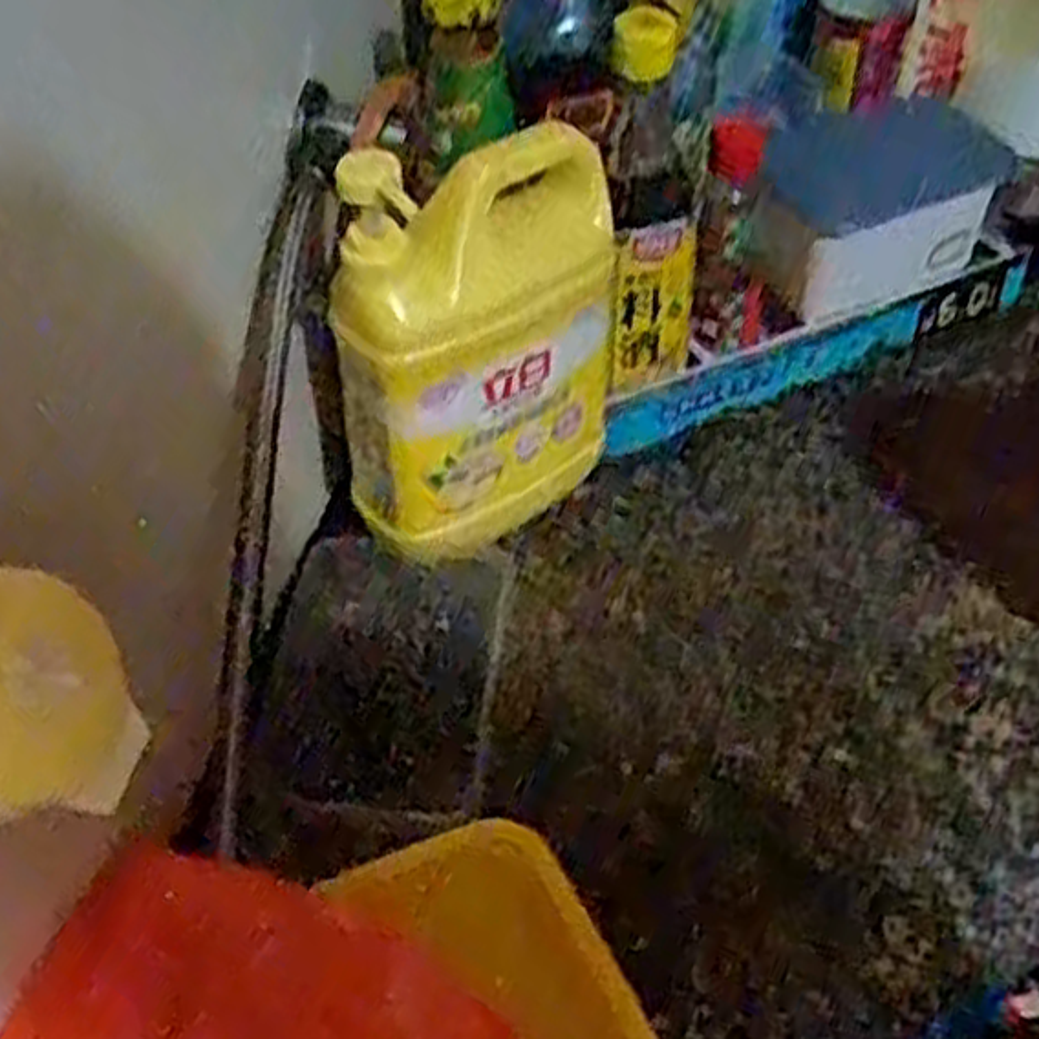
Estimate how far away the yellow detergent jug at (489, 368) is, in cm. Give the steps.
Edge pixels: (473, 150), (473, 553)
Real size ≈ 20.8 cm
Size in the image = 553 - 150 = 403 px
Focal length ≈ 1340 px
Depth = focal length * real size / size in the image = 1340 * 20.8 / 403 = 69.2 cm
